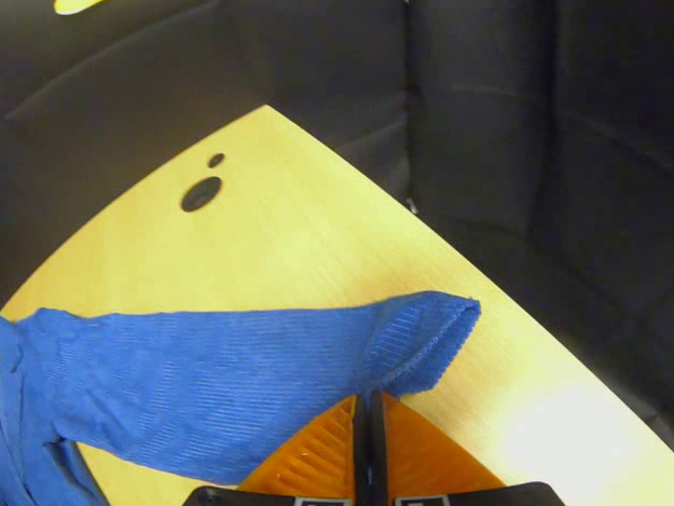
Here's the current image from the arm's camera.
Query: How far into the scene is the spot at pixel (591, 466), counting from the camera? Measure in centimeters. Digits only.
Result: 11
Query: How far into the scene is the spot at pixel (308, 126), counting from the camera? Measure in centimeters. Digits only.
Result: 57
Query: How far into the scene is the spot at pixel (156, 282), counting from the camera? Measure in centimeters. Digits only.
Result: 30
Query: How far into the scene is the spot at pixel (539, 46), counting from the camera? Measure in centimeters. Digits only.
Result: 36
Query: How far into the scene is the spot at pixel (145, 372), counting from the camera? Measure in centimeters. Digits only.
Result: 23
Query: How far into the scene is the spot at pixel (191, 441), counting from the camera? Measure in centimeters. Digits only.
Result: 18
